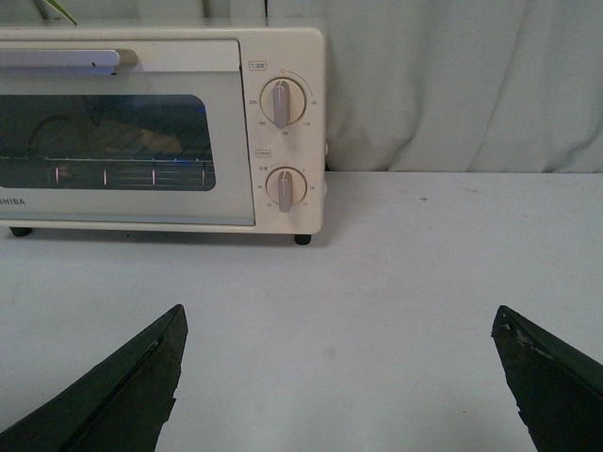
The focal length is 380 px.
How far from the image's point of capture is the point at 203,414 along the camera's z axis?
0.234m

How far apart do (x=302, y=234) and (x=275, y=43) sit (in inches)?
7.05

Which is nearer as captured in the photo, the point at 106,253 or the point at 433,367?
the point at 433,367

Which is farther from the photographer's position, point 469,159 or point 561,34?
point 469,159

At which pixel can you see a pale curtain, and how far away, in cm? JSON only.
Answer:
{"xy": [462, 85], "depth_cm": 46.7}

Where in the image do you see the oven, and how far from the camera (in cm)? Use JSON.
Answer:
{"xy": [284, 202], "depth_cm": 32.2}

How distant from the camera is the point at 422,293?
33.4cm

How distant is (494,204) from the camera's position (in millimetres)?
473

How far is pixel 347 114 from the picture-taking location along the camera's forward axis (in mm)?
505

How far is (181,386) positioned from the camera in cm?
25.1

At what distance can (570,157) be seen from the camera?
53.7cm

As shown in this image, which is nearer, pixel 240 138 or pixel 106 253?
pixel 240 138

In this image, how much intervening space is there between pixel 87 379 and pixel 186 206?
0.294 m

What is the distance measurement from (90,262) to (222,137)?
186 mm

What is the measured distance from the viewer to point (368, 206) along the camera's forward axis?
0.466 meters

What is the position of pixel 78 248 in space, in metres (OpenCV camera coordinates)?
(-0.231, 0.018, 0.386)

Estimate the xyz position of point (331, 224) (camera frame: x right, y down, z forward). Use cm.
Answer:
(3.4, -0.7, 43.0)

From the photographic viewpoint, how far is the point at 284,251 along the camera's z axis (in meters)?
0.384

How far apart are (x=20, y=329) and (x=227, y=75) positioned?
257 mm
